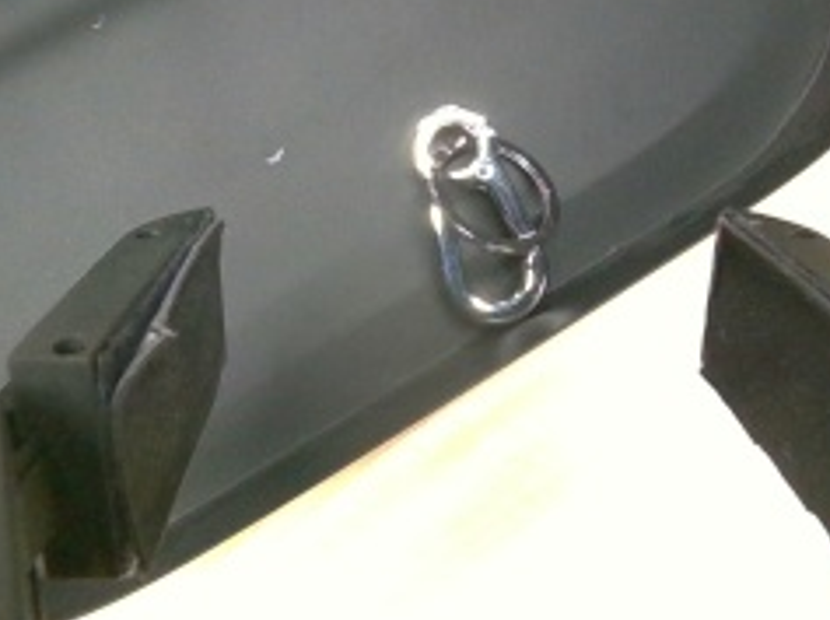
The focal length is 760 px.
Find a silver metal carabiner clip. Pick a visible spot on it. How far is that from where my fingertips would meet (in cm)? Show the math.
Where the fingertips would meet: pixel (457, 261), depth ~ 11.4 cm
Silver metal carabiner clip: pixel (460, 155), depth ~ 17.2 cm
Forward = object depth - fingertip depth = 17.2 - 11.4 = 5.8 cm
Right of the fingertips ~ 0.6 cm
Down from the fingertips ~ -2.0 cm
Total distance = sqrt(forward**2 + right**2 + down**2) = sqrt(5.8**2 + 0.6**2 + (-2.0)**2) = 6.2 cm
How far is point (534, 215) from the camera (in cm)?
17.3
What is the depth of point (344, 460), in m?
0.16
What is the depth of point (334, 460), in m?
0.16
